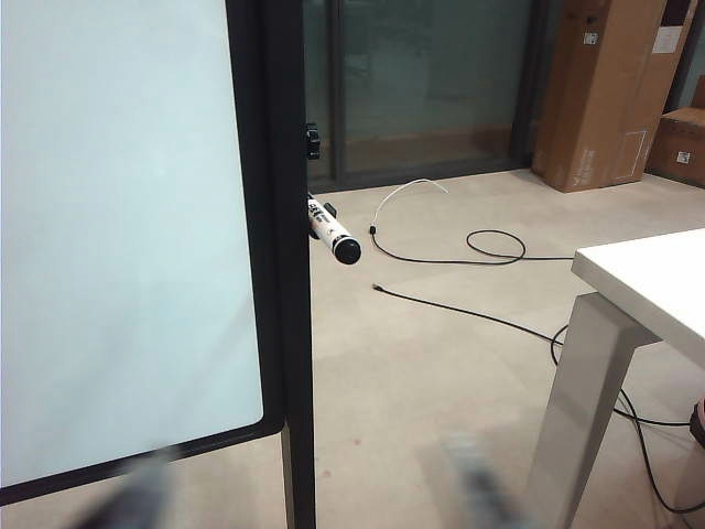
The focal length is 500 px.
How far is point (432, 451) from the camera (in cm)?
121.4
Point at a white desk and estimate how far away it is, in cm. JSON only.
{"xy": [644, 277], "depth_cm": 44.7}
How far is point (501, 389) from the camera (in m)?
1.41
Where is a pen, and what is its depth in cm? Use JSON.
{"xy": [333, 231], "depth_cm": 28.7}
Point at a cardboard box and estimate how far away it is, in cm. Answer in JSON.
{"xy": [606, 93], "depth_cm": 250.4}
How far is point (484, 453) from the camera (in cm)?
121.7
